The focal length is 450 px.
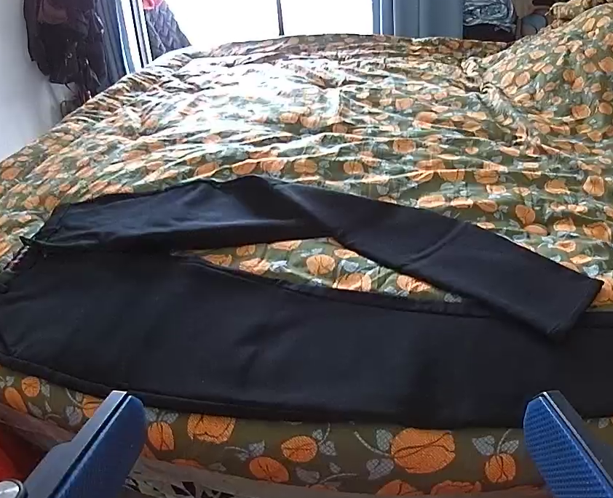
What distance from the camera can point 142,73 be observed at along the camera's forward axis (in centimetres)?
160.2

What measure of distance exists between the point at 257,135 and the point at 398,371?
0.677 metres

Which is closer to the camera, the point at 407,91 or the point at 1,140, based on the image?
the point at 407,91

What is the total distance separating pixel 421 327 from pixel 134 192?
1.901 feet

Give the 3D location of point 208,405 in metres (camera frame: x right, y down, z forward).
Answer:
(-0.093, 0.145, 0.392)

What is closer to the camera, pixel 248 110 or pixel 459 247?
pixel 459 247

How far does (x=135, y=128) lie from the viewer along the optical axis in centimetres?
109.9

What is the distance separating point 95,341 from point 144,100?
1058 mm

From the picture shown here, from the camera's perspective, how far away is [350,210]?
0.644m

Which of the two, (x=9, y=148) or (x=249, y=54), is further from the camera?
(x=9, y=148)

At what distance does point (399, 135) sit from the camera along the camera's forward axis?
0.928m

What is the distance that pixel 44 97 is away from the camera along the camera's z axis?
2.510 metres

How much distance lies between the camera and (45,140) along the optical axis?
1113 mm

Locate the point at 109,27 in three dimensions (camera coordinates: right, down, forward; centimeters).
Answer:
(-137.7, -153.2, 261.1)

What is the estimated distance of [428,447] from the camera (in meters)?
0.349

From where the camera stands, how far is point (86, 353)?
1.467ft

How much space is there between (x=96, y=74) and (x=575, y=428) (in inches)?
120.32

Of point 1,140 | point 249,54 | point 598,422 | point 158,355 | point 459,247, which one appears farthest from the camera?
point 1,140

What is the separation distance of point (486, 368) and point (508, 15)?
96.59 inches

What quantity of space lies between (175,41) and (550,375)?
3.786 meters

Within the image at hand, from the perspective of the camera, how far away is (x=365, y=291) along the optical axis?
507mm

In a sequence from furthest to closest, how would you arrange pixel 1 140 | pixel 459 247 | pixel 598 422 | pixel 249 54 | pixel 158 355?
pixel 1 140 > pixel 249 54 > pixel 459 247 > pixel 158 355 > pixel 598 422

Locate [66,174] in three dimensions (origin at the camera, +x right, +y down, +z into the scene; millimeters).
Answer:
(-543, -170, 899)
